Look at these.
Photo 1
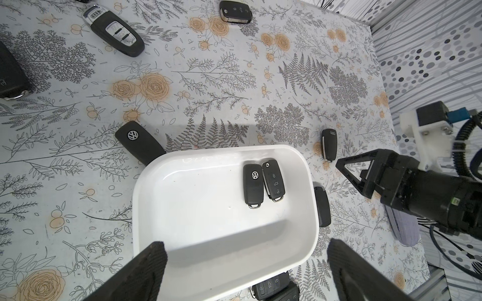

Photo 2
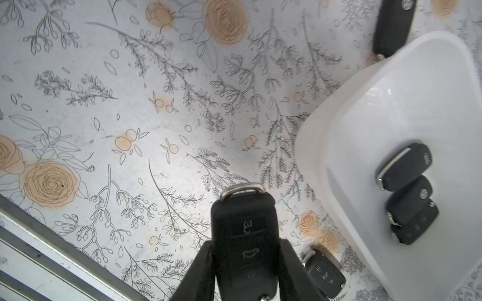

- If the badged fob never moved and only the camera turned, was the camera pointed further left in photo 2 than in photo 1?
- Yes
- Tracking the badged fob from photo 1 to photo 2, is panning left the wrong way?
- Yes
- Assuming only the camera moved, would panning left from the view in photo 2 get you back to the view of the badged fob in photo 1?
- No
